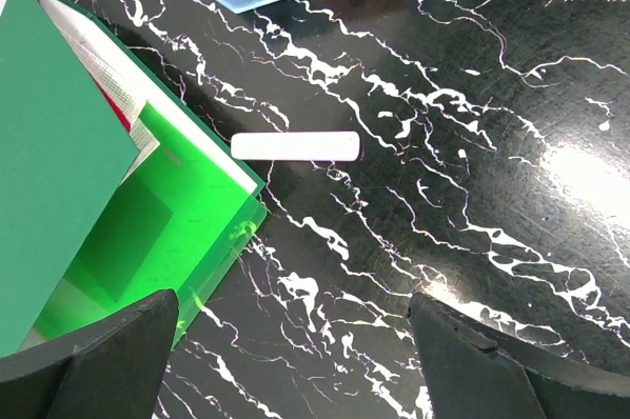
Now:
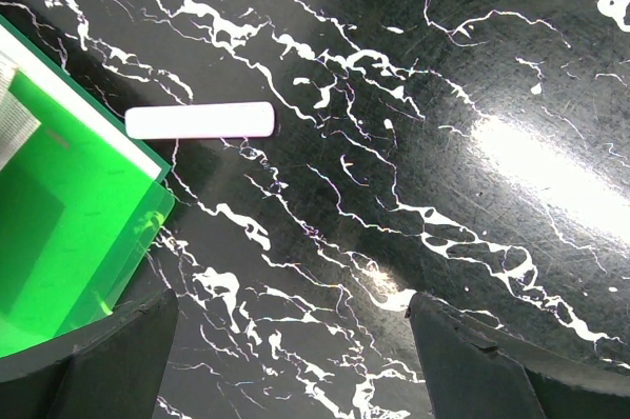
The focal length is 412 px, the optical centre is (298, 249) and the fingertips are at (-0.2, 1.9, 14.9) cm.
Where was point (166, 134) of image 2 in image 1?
[264, 156]
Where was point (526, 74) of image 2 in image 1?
[594, 112]
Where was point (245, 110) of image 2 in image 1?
[334, 137]
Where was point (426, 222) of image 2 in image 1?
[493, 242]
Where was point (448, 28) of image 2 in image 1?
[521, 71]
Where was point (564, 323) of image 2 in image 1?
[626, 344]
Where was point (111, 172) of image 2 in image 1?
[214, 186]
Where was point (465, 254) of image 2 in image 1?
[529, 272]
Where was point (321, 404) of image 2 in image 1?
[386, 403]
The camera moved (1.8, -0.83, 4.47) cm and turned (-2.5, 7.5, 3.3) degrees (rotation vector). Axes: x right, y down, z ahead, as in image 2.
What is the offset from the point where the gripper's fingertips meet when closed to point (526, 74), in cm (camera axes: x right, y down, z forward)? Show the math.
In image 1: (594, 112)
Lens distortion: small
With the camera's turn undone = (594, 112) rotated by (2.5, -7.5, -3.3) degrees = (515, 89)
Shift in y = 89 - 74 = 15 px
Pixels from centre = 89 - 249 = -160 px
Depth = (focal length × move down - pixels from centre × move ahead) / shift = (412 × (-0.83) - (-160) × 4.47) / 15 = (-341.96 - (-715.2)) / 15 = 373.24 / 15 = 24.9 cm
Right of the camera ≈ 13.9 cm
Down from the camera ≈ -10.7 cm
From the fingertips = (right, down, depth) - fingertips = (13.9, -10.7, 24.9) - (-0.2, 1.9, 14.9) = (14.1, -12.6, 10.0) cm
Between the fingers? no
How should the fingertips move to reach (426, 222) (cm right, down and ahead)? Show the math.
In image 1: (493, 242)
Lens distortion: small
With the camera's turn undone = (493, 242) rotated by (2.5, -7.5, -3.3) degrees = (430, 216)
Shift in y = 216 - 222 = -6 px, too small to triangulate
Depth by eye ≈ 27.9 cm
Right of the camera = (x - centre x) × depth / focal length = (426 - 298) × 27.9 / 412 = 8.7 cm
Down from the camera = (y - centre y) × depth / focal length = (222 - 249) × 27.9 / 412 = -1.8 cm
From the fingertips = (right, down, depth) - fingertips = (8.7, -1.8, 27.9) - (-0.2, 1.9, 14.9) = (8.9, -3.7, 13.0) cm
Between the fingers? no
